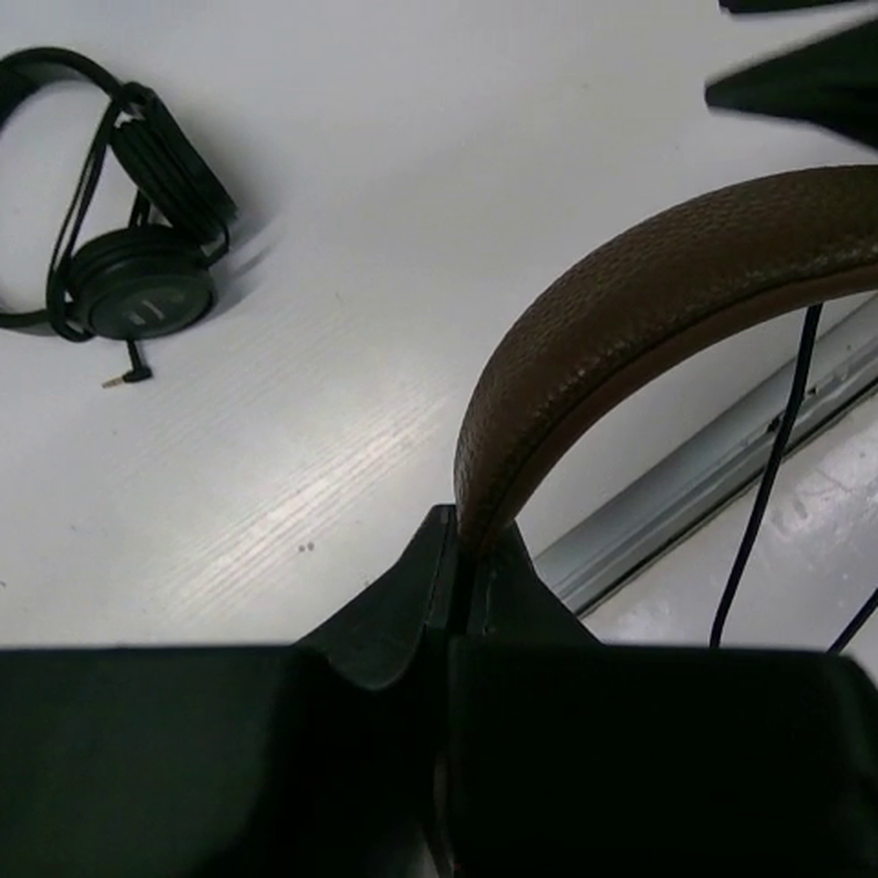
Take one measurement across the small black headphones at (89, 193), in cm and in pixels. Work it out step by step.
Actual size ≈ 13.5 cm
Opposite edges: (26, 329), (141, 86)
Size in the image = √((141 − 26)² + (329 − 86)²) = 269 px
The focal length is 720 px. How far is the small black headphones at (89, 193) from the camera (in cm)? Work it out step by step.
Depth = focal length × actual size ÷ size in the image = 720 × 13.5 ÷ 269 = 36.1 cm
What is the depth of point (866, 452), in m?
0.405
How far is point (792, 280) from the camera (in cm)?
8.9
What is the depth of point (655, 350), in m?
0.094
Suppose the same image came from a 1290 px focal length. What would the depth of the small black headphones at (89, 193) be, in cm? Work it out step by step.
Depth = focal length × actual size ÷ size in the image = 1290 × 13.5 ÷ 269 = 64.7 cm
